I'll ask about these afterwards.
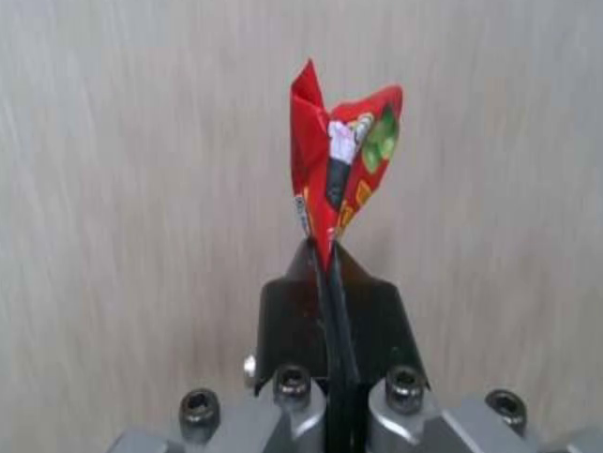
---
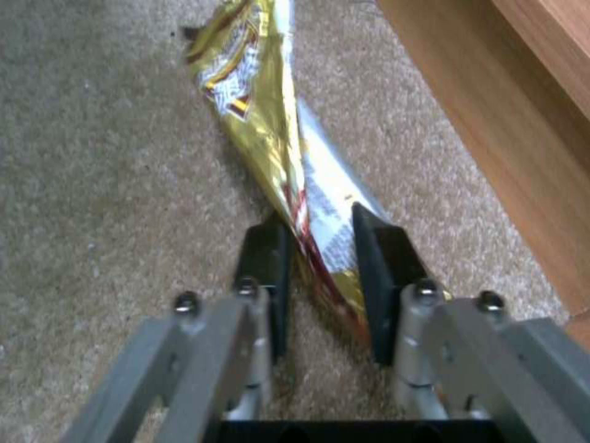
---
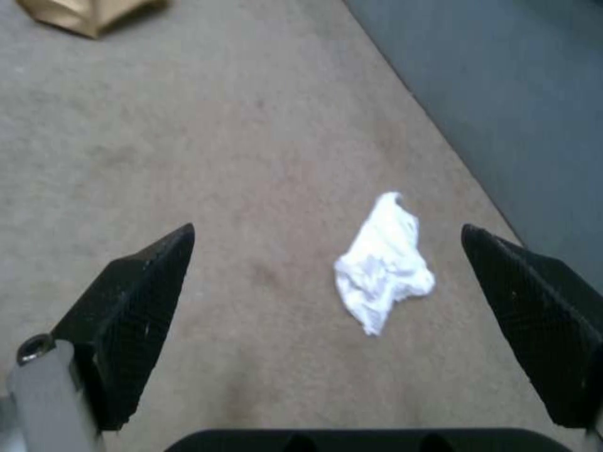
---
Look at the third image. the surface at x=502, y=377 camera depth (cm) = 21.5
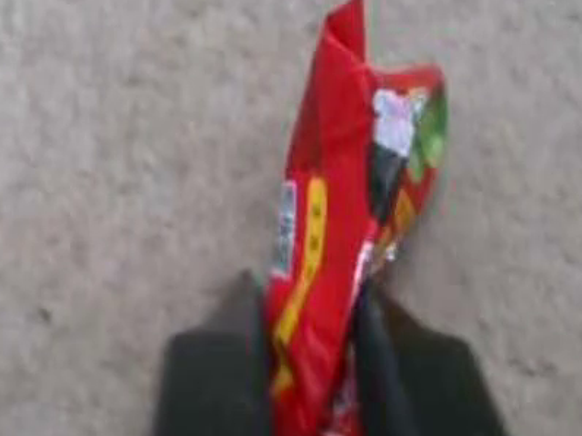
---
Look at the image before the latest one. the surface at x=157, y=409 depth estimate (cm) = 16.2
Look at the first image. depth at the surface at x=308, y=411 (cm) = 9.3
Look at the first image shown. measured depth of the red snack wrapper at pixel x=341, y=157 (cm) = 13.5
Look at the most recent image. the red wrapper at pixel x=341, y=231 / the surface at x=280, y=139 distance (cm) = 4.6
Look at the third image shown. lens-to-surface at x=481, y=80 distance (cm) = 36.1
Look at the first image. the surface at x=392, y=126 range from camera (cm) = 14.1
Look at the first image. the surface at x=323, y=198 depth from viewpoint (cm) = 13.7
